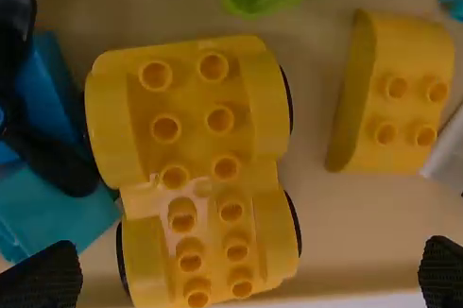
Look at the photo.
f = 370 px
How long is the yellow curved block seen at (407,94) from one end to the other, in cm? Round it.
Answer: 6 cm.
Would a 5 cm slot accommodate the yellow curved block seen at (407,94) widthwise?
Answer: Yes.
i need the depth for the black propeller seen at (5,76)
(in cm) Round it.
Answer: 10 cm.
